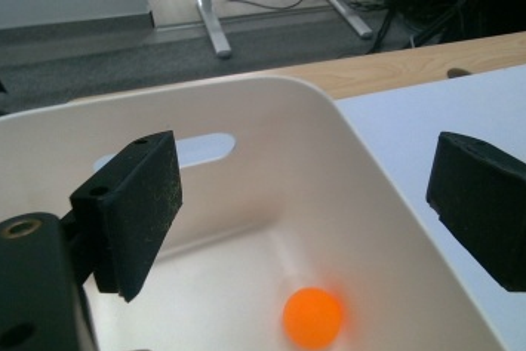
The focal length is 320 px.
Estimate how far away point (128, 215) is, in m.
0.073
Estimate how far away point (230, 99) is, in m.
0.183
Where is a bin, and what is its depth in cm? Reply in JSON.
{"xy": [384, 245], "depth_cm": 15.8}
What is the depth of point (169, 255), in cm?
25.7
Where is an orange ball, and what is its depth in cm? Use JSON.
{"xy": [311, 317], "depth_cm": 22.9}
